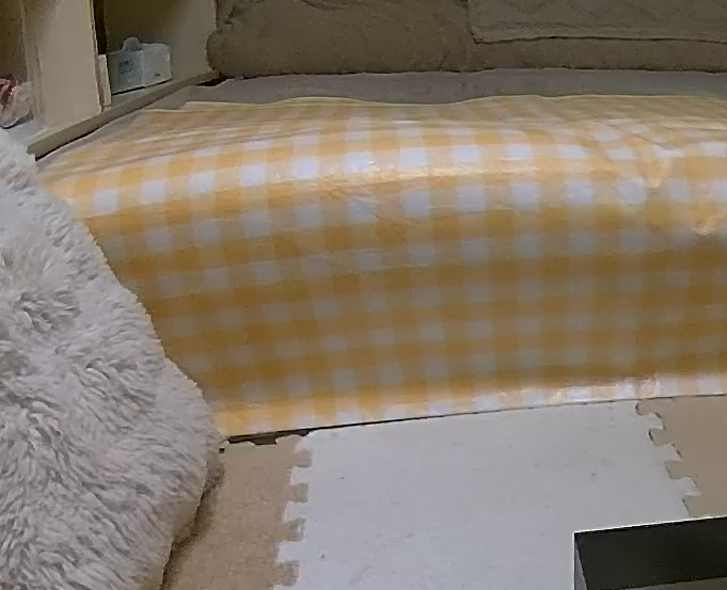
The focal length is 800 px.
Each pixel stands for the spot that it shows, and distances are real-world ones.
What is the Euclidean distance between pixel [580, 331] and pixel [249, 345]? 10.6 inches
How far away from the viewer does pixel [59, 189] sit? 24.2 inches
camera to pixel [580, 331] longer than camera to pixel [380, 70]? nope
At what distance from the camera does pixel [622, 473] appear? 21.8 inches
